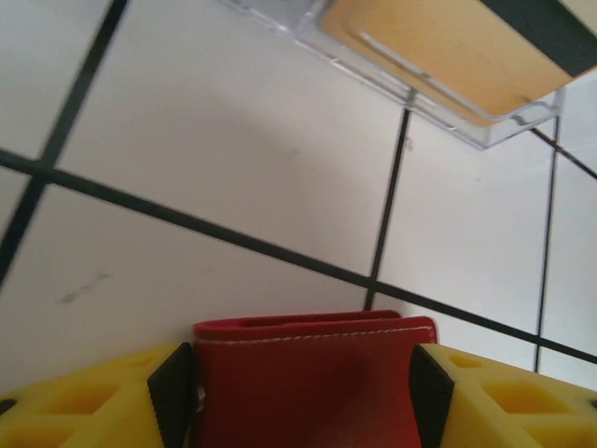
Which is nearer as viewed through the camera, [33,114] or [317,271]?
[33,114]

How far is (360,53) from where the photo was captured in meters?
0.129

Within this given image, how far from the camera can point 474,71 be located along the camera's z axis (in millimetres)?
129

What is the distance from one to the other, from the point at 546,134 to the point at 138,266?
20.1 centimetres

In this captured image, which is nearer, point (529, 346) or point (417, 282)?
point (417, 282)

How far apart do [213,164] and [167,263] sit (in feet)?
0.098

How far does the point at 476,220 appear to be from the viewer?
0.154m

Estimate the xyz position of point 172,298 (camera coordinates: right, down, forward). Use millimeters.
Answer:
(-32, 19, 95)

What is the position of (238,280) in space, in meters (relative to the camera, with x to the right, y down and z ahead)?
(-0.016, 0.015, 0.104)

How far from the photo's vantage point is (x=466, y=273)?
0.148m

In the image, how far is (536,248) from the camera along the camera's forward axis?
0.173 metres

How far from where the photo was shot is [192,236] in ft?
0.324

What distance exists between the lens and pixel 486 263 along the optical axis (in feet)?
0.507

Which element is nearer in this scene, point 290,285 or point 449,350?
point 449,350

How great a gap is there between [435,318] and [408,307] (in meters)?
0.014

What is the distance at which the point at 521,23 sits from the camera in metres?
0.112

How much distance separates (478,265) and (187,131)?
124 mm

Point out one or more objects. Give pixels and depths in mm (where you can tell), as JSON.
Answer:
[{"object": "clear box", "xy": [438, 103]}, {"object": "card holder", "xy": [298, 355], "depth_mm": 95}, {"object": "counter", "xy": [233, 168], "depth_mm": 106}]
